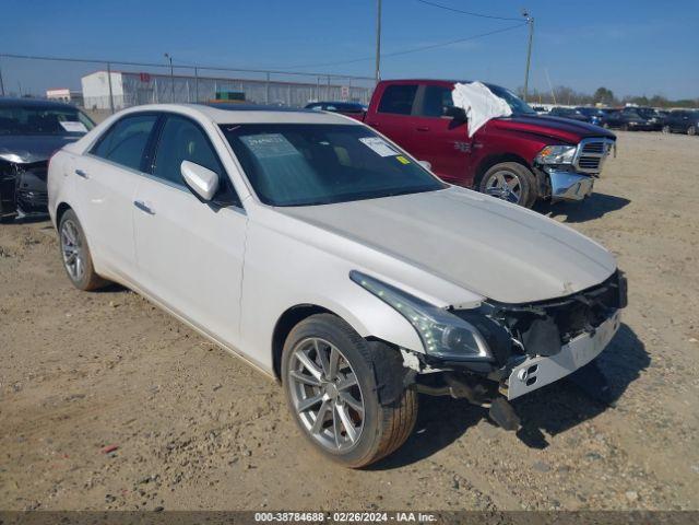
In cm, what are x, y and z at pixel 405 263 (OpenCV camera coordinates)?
(26, 0, 256)

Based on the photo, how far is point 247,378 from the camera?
3.57 m

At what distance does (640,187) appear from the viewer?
1109cm

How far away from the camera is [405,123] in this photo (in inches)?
343

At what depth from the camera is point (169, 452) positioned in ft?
9.34

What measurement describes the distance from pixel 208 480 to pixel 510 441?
5.21 feet

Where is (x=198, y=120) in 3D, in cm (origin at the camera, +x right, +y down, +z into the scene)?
(-97, -90, 359)

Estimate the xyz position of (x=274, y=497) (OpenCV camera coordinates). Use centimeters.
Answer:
(-34, 107, 257)

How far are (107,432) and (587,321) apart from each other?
100 inches

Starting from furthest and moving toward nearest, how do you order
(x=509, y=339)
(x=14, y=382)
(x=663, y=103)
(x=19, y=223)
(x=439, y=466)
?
(x=663, y=103) > (x=19, y=223) > (x=14, y=382) > (x=439, y=466) > (x=509, y=339)

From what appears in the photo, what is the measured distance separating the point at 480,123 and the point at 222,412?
6168 mm

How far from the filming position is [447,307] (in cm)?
236

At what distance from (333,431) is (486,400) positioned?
81 cm

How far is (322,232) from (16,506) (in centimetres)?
182

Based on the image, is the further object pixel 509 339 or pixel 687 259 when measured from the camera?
pixel 687 259

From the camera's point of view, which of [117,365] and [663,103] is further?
[663,103]

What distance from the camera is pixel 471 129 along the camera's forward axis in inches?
316

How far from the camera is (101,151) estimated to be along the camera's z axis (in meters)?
4.57

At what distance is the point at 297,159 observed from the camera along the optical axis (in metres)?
3.51

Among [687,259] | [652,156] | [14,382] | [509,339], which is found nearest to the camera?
[509,339]

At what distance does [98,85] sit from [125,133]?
33861mm

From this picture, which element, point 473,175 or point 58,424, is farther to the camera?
point 473,175

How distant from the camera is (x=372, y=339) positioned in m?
2.46
